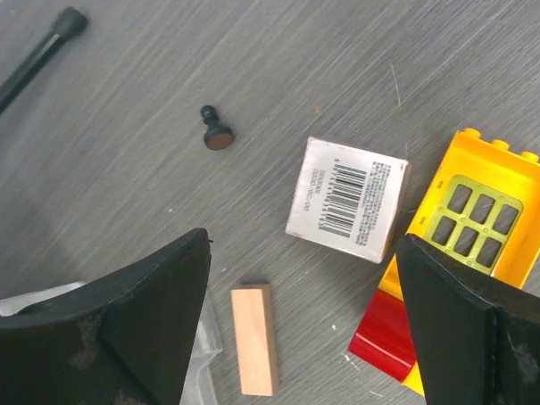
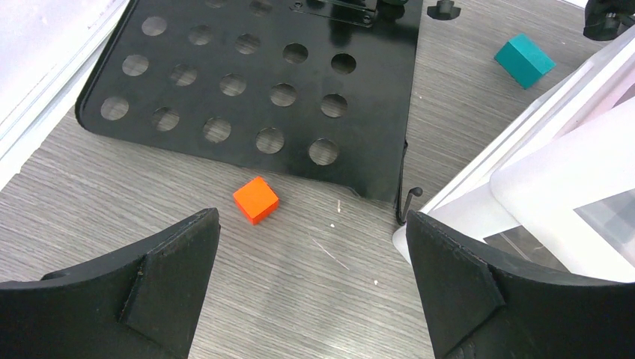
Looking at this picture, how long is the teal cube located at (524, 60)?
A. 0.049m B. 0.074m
A. 0.049m
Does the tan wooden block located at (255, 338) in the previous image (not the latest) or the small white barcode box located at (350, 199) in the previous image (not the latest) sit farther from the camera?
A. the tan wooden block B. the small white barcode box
A. the tan wooden block
